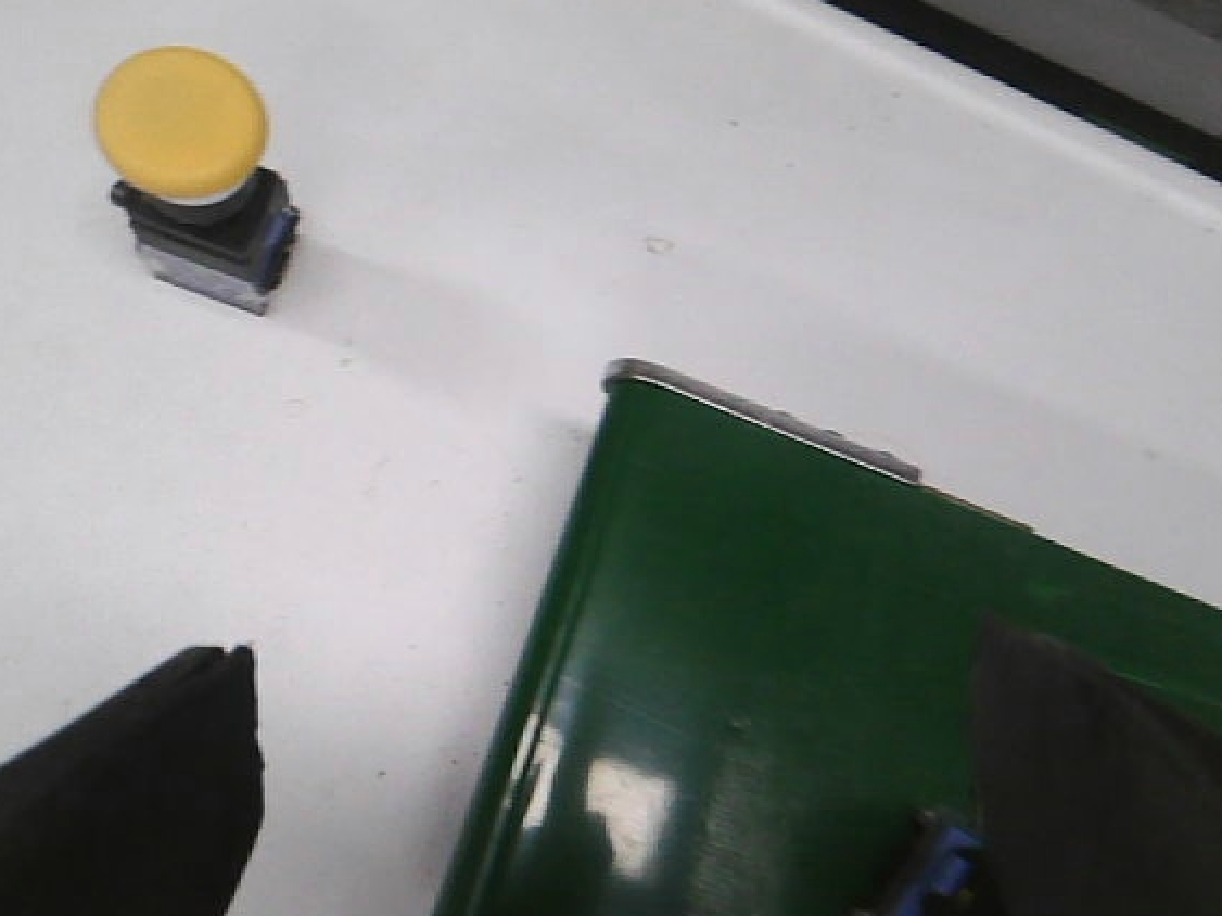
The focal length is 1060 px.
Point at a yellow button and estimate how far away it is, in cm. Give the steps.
Position in the image: (181, 113)
Edges: (182, 46), (182, 198)
Apparent size = 198 - 46 = 152 px
Physical size ≈ 3.7 cm
Depth = focal length × physical size / apparent size = 1060 × 3.7 / 152 = 25.8 cm
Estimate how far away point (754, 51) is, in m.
0.374
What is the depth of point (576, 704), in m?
0.239
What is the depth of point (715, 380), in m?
0.336
